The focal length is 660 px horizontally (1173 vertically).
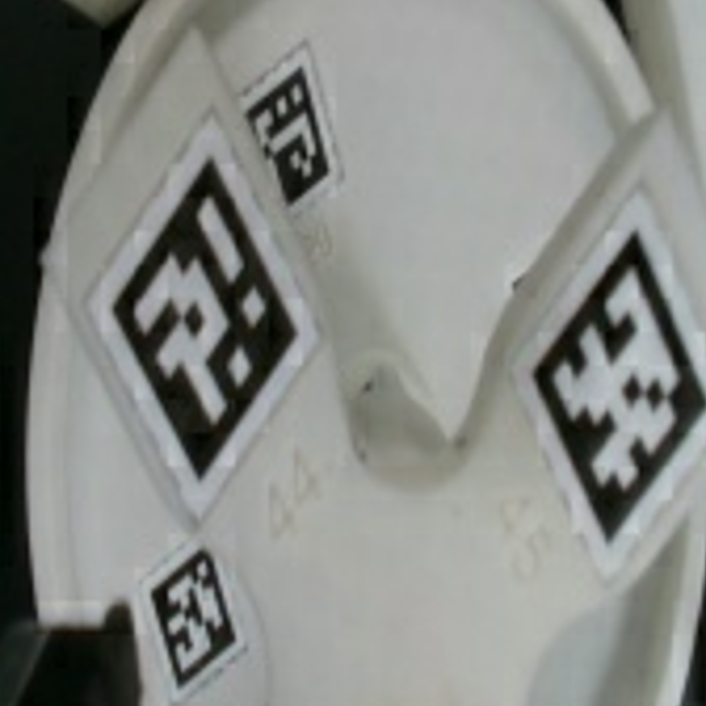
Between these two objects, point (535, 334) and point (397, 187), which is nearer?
point (535, 334)

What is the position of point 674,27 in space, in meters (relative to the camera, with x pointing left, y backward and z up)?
(-0.086, -0.174, 0.049)

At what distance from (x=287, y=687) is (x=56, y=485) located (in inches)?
4.97

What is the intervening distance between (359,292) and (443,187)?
3.2cm

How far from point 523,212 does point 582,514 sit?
0.345 ft

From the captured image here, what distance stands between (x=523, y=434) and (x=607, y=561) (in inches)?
0.80

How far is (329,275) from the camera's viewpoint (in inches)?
8.03

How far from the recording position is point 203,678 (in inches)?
8.36

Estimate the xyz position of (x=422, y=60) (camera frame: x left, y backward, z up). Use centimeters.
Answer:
(-2.1, -19.9, 5.0)

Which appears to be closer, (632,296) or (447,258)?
(632,296)

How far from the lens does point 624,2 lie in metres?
0.196

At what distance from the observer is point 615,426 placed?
4.15 inches

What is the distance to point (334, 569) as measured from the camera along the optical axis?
0.327ft

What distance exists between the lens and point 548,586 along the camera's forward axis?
0.336ft

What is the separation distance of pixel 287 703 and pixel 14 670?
0.131ft

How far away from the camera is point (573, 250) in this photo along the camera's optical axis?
10.5 centimetres

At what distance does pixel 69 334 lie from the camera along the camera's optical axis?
0.649 ft

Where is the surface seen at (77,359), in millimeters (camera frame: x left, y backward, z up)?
(82, -202, -1)

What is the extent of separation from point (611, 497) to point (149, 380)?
0.074m

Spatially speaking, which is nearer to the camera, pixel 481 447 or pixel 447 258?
pixel 481 447

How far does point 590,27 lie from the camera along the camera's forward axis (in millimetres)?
186
